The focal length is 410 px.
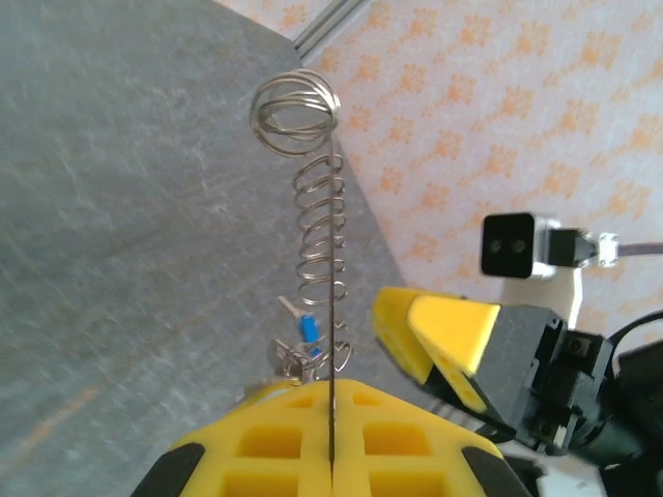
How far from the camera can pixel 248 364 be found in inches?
15.34

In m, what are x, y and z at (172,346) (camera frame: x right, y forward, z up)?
(-0.129, 0.340, -0.081)

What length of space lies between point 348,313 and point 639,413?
13.86 inches

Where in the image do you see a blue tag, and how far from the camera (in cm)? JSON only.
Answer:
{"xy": [308, 329], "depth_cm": 46.6}

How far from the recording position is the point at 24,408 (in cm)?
24.9

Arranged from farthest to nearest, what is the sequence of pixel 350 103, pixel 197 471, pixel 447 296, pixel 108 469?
pixel 350 103 > pixel 108 469 > pixel 447 296 > pixel 197 471

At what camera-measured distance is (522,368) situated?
193 mm

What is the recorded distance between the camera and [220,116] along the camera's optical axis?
52.5cm

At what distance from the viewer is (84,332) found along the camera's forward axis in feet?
0.960

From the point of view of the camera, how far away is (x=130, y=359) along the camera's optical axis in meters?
0.309

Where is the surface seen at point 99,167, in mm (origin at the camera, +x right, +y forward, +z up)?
(-202, 360, 73)

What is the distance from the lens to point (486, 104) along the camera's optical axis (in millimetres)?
672

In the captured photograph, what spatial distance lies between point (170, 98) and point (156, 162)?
3.98 inches

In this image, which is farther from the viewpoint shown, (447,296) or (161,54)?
(161,54)

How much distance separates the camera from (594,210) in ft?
1.975

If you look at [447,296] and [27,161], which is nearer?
[447,296]

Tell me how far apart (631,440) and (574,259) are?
0.412 feet

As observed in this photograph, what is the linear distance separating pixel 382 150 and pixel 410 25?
225mm
